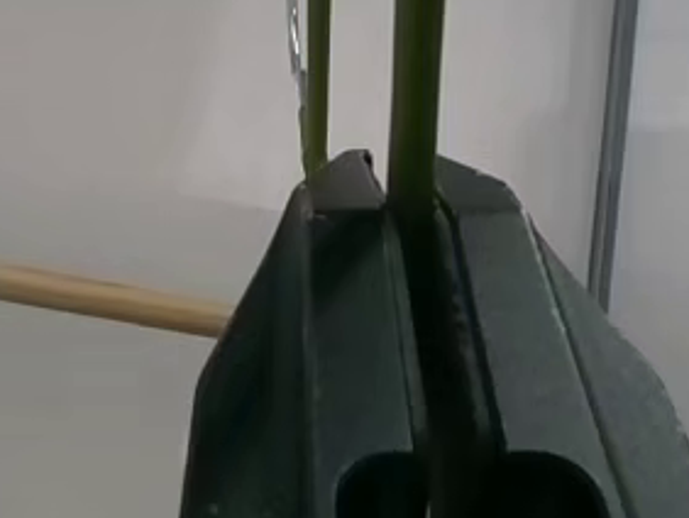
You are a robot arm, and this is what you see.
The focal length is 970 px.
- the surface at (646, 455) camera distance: 0.068 metres
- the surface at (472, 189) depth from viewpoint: 0.082 metres
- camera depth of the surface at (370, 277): 0.073 metres
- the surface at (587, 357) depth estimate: 0.071 metres
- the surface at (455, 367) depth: 0.070 metres
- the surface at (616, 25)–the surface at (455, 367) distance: 1.141 metres
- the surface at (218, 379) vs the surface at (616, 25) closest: The surface at (218, 379)
